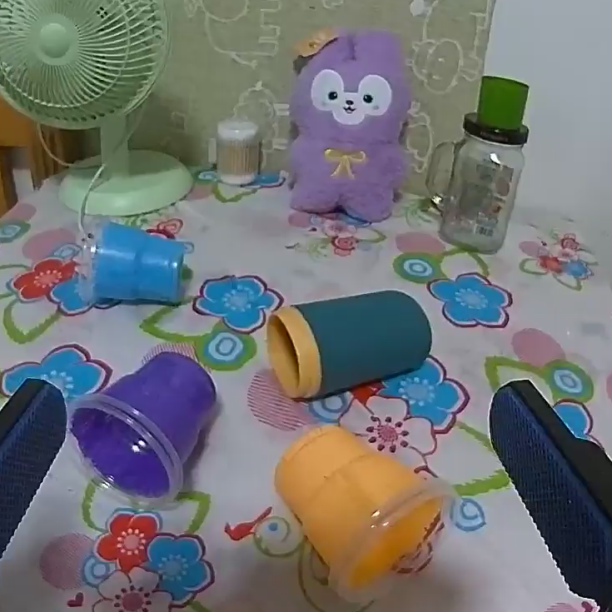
- If a sorter got both items wrong, which would it have put in the 'large' bin: the purple plush toy or the purple cup near x=139, y=430?
(a) the purple plush toy (b) the purple cup
- (b) the purple cup
- If someone claimed the purple plush toy is smaller than the blue cup near x=135, y=264, would they be in error?
(a) yes (b) no
- (a) yes
- Tracing a straight line with your finger from the purple cup near x=139, y=430 toward the purple plush toy, do you move right or left?
(a) right (b) left
- (a) right
- Because of the blue cup near x=135, y=264, which side of the frame is the risky lane, left or right?
(a) left (b) right
- (a) left
- If the blue cup near x=135, y=264 were spun around to face directly away from the purple plush toy, which side of the picture would it be facing, left or right?
(a) right (b) left
- (b) left
- Which of the blue cup near x=135, y=264 or the purple cup near x=139, y=430 survives longer if the picture is cropped upward from its bottom?
(a) the blue cup (b) the purple cup
- (a) the blue cup
